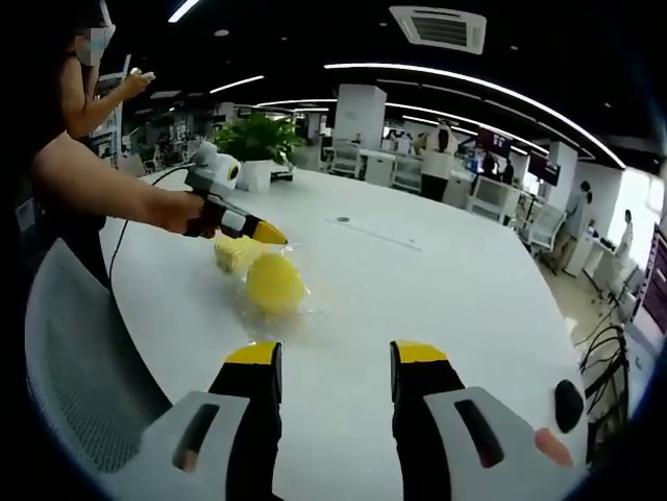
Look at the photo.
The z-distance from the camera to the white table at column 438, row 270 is 45.5 centimetres.
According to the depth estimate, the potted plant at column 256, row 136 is 71.0 centimetres from the camera.
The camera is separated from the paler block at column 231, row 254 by 36.4 centimetres.
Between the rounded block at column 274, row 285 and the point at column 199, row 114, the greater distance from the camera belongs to the point at column 199, row 114.
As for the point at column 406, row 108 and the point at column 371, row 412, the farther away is the point at column 406, row 108.
